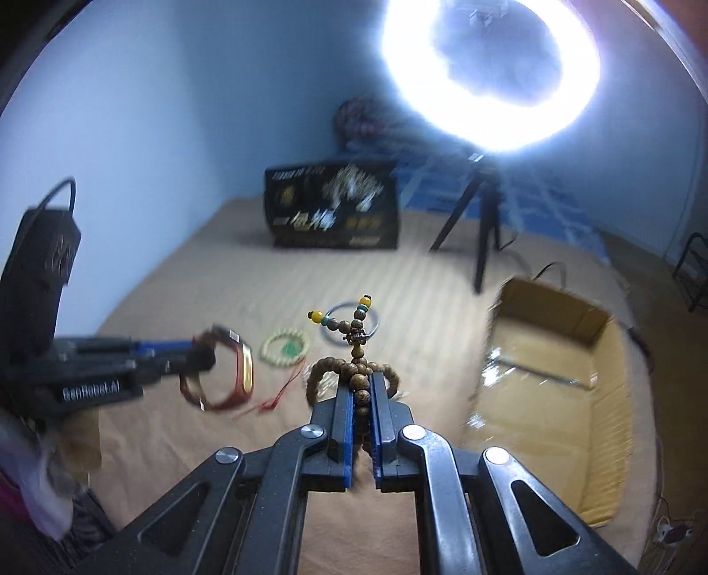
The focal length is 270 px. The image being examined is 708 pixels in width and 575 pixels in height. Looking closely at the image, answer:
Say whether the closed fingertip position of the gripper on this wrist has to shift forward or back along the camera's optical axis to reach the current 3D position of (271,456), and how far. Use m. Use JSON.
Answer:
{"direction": "back", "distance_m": 0.061}

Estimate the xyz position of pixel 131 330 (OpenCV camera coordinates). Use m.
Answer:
(-0.415, 0.043, 0.374)

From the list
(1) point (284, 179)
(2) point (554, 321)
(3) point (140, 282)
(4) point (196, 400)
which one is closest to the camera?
(4) point (196, 400)

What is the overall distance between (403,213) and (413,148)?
64.4 centimetres

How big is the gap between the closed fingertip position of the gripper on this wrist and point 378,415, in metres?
0.04

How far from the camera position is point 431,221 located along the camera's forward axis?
522mm

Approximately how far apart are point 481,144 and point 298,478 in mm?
385

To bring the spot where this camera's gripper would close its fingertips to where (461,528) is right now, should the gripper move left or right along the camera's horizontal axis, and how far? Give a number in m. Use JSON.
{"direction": "right", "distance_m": 0.022}

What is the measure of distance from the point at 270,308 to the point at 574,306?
420mm

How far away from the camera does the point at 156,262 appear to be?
52.6cm

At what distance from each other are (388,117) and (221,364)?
42.57 inches

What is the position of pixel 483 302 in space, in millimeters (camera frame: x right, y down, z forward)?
(183, -7, 362)

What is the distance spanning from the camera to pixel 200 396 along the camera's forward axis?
0.15m

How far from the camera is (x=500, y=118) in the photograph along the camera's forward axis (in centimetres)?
24.1

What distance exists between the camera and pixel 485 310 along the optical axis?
0.35 meters

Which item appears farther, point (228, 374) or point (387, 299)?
point (387, 299)

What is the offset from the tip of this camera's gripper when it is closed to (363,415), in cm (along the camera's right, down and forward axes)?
(0.2, 0.9, -2.2)

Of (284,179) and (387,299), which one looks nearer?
(387,299)

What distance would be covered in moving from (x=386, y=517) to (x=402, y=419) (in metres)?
0.18

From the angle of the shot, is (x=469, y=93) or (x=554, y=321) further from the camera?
(x=554, y=321)

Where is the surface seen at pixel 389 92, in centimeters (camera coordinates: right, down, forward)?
(13.1, -85.9, 83.5)

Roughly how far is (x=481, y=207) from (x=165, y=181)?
0.67m

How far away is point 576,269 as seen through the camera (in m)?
0.40

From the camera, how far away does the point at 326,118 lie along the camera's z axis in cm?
95.7

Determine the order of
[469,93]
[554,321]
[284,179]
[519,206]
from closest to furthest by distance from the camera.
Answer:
[469,93], [554,321], [284,179], [519,206]

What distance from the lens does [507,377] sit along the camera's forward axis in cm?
26.7

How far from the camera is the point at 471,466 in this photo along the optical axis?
0.07m
